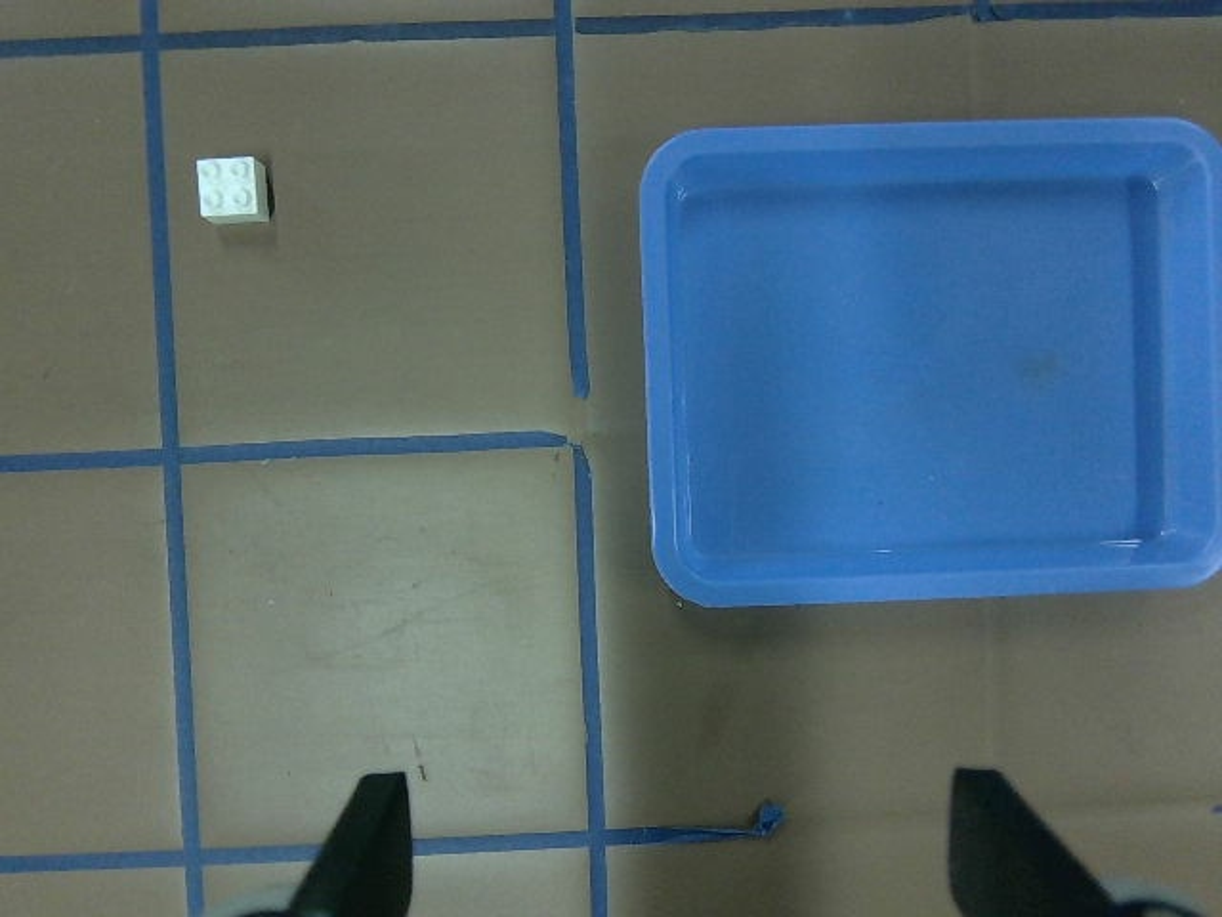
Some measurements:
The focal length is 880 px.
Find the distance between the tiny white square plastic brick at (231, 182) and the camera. around 50.2 cm
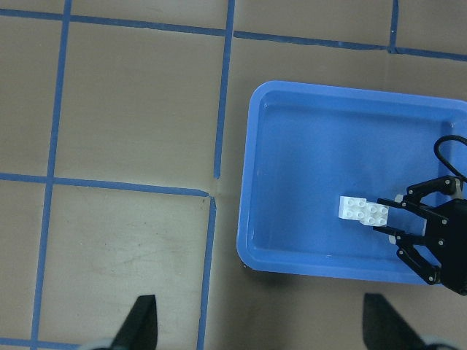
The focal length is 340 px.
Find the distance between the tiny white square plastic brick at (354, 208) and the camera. around 48.4 cm
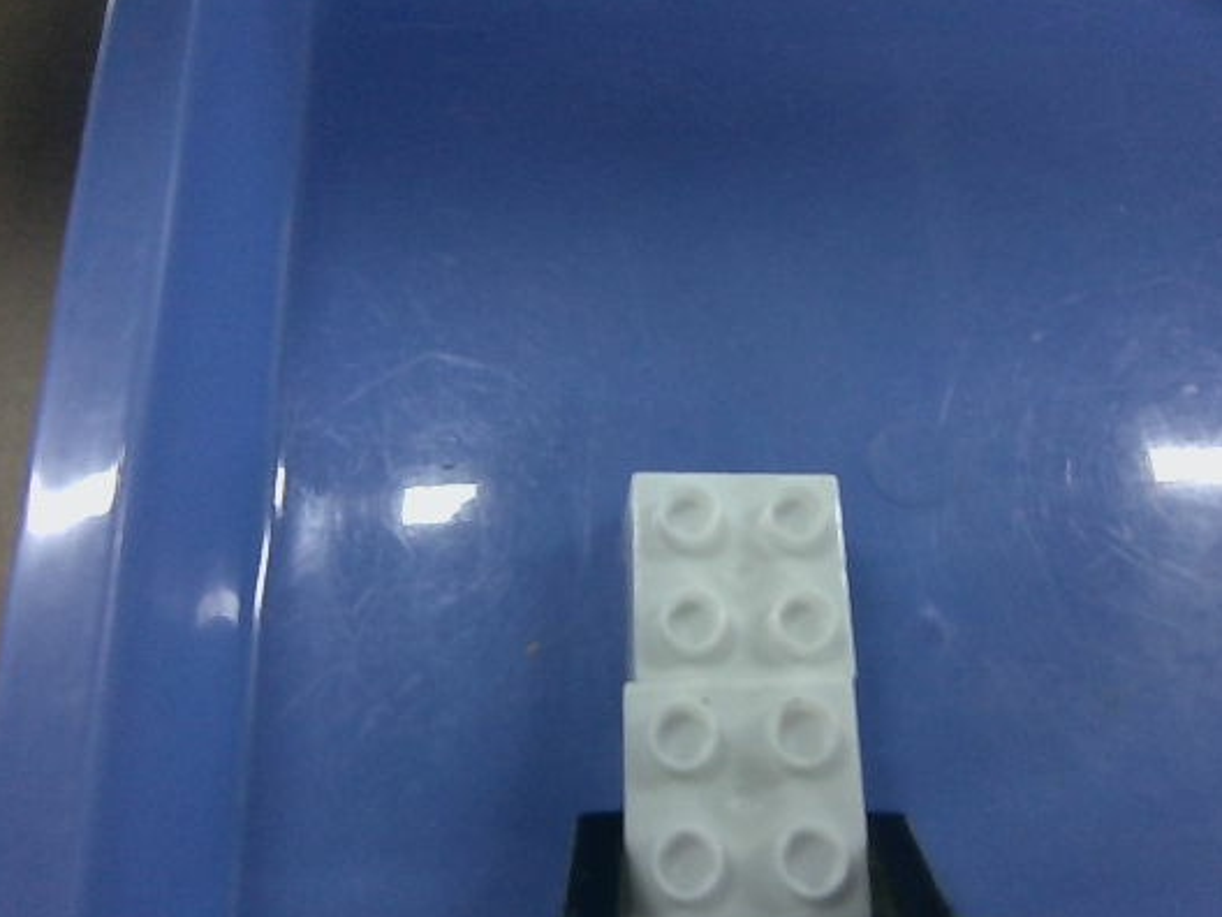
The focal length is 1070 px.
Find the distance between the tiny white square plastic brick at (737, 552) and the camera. around 15.9 cm
